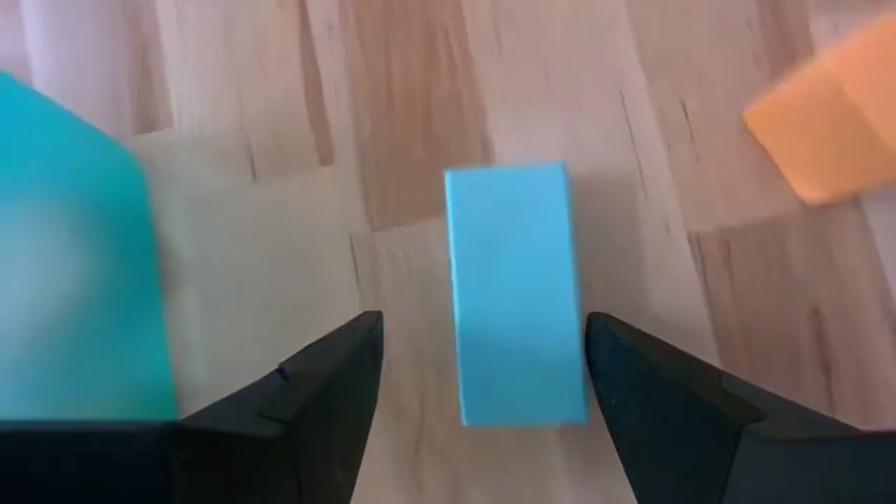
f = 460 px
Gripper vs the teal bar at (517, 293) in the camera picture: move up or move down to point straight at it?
up
